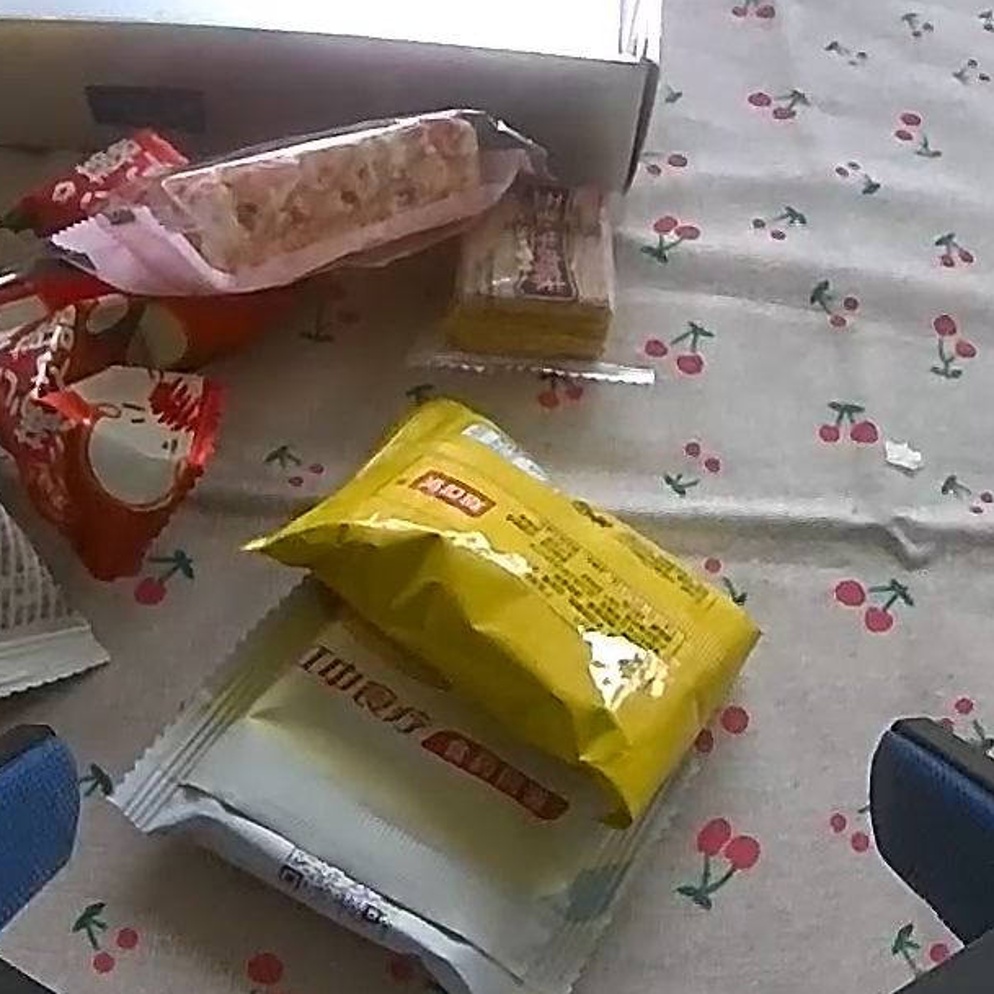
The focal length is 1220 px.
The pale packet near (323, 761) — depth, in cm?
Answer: 20.8 cm
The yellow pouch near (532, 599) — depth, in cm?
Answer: 20.7 cm
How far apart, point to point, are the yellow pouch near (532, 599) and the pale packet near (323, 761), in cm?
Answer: 4.7 cm
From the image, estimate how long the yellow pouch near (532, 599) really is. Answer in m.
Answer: 0.077 m
